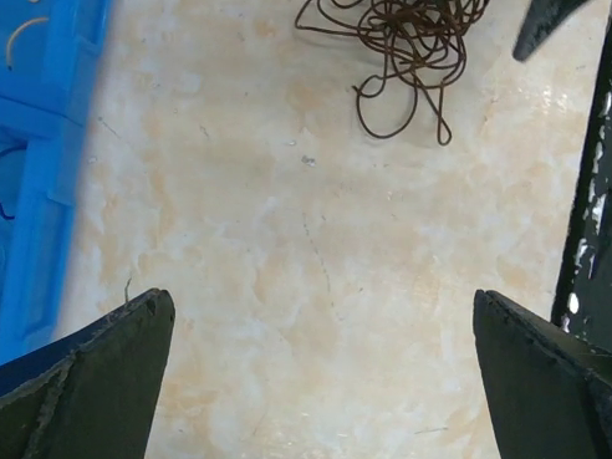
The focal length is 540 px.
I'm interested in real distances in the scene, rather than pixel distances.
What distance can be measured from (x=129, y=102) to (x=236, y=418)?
200 millimetres

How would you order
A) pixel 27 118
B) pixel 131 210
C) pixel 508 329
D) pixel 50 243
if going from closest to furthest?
pixel 508 329 < pixel 27 118 < pixel 50 243 < pixel 131 210

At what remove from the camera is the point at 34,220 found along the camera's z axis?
268 millimetres

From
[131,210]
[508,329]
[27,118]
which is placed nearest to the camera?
[508,329]

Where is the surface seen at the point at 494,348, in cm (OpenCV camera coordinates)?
(4.6, 2.9, 13.0)

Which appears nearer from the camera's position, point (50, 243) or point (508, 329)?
point (508, 329)

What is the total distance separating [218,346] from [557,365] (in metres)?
0.253

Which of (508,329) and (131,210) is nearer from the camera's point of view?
(508,329)

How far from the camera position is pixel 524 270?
32.6 cm

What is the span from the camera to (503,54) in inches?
12.91

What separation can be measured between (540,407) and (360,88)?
255mm

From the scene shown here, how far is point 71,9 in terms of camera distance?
270 millimetres

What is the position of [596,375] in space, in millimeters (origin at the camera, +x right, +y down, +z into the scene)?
(48, 24, 86)

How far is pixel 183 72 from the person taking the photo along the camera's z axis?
0.325 m

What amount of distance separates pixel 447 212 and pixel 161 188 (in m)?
0.173

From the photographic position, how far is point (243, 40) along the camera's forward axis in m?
0.326

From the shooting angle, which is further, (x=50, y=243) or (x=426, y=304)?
(x=426, y=304)

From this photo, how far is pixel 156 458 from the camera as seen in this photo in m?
0.320

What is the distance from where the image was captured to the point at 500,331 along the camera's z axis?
12.4 cm

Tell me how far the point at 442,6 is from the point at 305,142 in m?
0.107

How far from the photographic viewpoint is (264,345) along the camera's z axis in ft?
1.059

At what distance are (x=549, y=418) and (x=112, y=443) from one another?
85mm

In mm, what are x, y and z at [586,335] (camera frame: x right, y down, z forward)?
(173, 65, 324)
